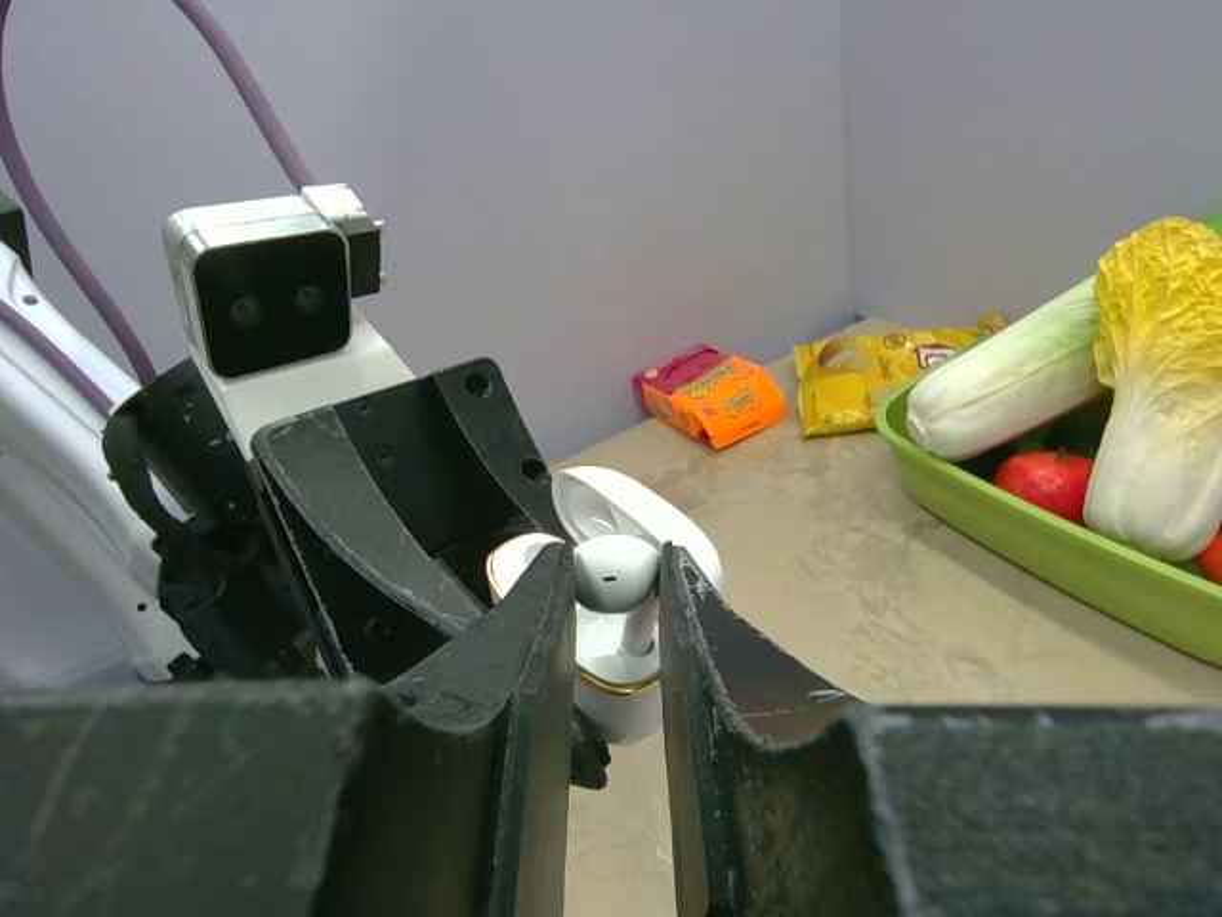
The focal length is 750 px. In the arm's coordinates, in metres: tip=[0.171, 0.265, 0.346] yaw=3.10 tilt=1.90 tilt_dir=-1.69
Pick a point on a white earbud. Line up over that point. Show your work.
White earbud: pixel (617, 568)
Where the gripper would land: (633, 611)
Offset right in the picture ≈ 0.000 m
Offset up in the picture ≈ -0.005 m (as if seen from straight overhead; perspective puts the point's pixel above the landing spot)
Picture right, in the arm's axes = (cos(yaw), sin(yaw)) = (cos(3.10), sin(3.10)) = (-0.999, 0.042)
Picture up, in the arm's axes = (-sin(yaw), cos(yaw)) = (-0.042, -0.999)
Move = offset right × picture right + offset up × picture up = 0.000 × (-0.999, 0.042) + (-0.005) × (-0.042, -0.999) = (0.000, 0.005) m
New position = tip + move = (0.171, 0.265) + (0.000, 0.005) = (0.171, 0.270) m
Distance to move = √(0.000² + 0.005²) = 0.005 m
Lined up before the move (within 0.02 m)? 0.005 < 0.02, so yes
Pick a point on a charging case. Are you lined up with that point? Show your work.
Charging case: pixel (600, 501)
Where the gripper would land: (633, 611)
Offset right in the picture ≈ -0.005 m
Offset up in the picture ≈ 0.026 m
Picture right, in the arm's axes = (cos(yaw), sin(yaw)) = (cos(3.10), sin(3.10)) = (-0.999, 0.042)
Picture up, in the arm's axes = (-sin(yaw), cos(yaw)) = (-0.042, -0.999)
Move = offset right × picture right + offset up × picture up = -0.005 × (-0.999, 0.042) + 0.026 × (-0.042, -0.999) = (0.004, -0.026) m
New position = tip + move = (0.171, 0.265) + (0.004, -0.026) = (0.175, 0.239) m
Distance to move = √(0.004² + (-0.026)²) = 0.026 m
Lined up (within 0.02 m)? 0.026 ≥ 0.02, so no
